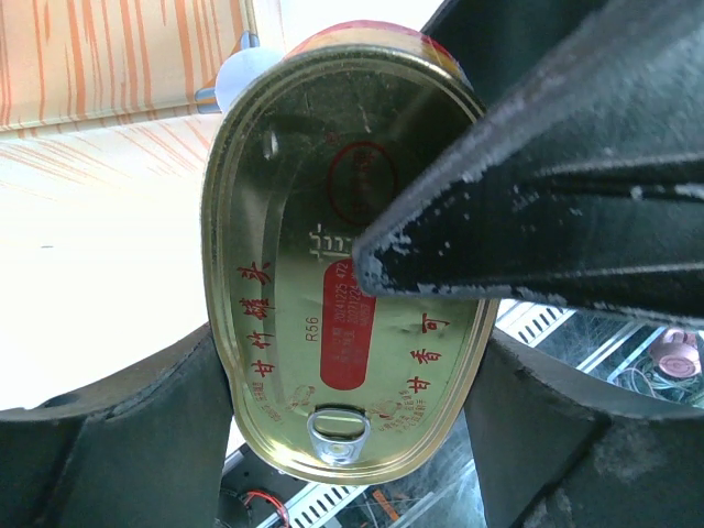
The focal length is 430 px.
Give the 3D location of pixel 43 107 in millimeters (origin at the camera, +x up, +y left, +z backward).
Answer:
(66, 132, -179)

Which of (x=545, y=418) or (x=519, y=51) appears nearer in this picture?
(x=545, y=418)

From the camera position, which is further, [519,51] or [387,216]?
[519,51]

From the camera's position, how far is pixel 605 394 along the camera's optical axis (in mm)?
73

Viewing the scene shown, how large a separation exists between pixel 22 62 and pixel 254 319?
0.561ft

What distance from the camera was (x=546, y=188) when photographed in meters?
0.06

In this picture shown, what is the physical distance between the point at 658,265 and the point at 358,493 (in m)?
0.51

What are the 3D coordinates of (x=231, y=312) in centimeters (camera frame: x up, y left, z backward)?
(-1.2, 3.0, -10.5)

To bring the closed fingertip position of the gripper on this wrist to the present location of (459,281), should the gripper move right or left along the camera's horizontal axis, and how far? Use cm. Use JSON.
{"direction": "right", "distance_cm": 2.0}

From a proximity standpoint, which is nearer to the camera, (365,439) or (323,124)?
(323,124)

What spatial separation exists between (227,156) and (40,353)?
0.53 m

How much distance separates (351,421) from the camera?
0.12 metres

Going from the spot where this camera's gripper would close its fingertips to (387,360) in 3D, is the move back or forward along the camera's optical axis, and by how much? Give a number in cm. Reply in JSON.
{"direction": "back", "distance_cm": 4.0}

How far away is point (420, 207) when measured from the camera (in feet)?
0.23

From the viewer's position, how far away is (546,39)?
0.371 feet

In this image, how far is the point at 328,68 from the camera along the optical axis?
0.07 metres

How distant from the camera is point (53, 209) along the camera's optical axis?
1.025 ft

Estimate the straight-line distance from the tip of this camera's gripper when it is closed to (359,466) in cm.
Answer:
4.7

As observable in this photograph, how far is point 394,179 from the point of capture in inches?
3.39

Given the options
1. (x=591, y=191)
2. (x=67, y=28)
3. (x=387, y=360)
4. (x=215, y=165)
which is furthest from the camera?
(x=67, y=28)

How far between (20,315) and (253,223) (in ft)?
1.74

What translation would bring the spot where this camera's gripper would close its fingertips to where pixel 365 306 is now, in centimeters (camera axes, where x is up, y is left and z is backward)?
(0.9, -0.5, 4.7)

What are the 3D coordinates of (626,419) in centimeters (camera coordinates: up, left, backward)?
(-1.9, -3.4, -5.3)

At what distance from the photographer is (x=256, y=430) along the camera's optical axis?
12.2 centimetres

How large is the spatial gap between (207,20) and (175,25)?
14 millimetres

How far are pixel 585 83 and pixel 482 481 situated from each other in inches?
3.97

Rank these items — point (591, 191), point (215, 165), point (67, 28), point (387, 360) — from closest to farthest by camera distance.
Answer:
point (591, 191), point (215, 165), point (387, 360), point (67, 28)
